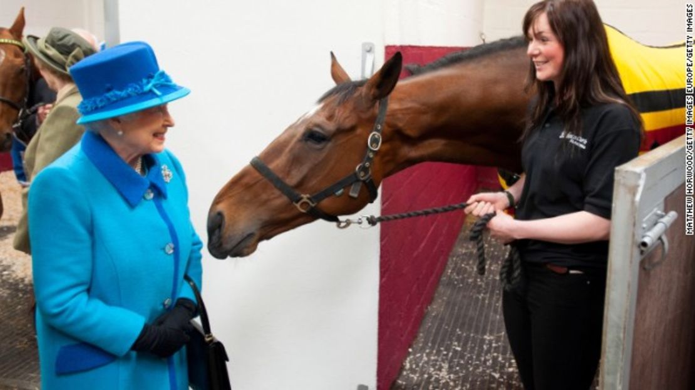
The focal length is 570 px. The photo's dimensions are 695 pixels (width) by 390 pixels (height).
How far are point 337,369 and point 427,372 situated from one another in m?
0.61

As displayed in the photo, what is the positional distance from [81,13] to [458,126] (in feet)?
21.7

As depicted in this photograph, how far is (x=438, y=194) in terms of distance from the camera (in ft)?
11.7

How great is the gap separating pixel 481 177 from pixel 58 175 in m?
4.83

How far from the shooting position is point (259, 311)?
2.33m

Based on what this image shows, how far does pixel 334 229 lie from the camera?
7.27 feet

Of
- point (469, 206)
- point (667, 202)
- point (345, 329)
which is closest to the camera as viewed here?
point (667, 202)

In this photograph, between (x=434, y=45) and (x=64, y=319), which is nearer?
(x=64, y=319)

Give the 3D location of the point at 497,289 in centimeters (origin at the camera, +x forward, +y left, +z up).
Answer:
(370, -97, -61)

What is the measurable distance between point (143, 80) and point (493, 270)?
313 cm

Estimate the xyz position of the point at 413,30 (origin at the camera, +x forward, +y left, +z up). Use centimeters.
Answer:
(236, -27, 68)

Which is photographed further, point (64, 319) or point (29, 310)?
point (29, 310)

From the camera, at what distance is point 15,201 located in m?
5.75

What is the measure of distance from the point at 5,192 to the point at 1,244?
152 cm

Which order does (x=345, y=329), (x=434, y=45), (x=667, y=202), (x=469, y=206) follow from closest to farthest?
(x=667, y=202), (x=469, y=206), (x=345, y=329), (x=434, y=45)

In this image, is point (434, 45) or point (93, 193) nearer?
point (93, 193)

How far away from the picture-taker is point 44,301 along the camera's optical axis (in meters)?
1.27

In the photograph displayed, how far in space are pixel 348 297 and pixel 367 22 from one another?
1046mm

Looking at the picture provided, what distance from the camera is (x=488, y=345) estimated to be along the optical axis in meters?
3.01

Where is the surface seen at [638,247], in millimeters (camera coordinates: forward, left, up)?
(1074, -547, -98)

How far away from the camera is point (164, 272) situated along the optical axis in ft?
4.73

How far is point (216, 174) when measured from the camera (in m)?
2.27

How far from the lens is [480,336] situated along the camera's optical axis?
3104 millimetres
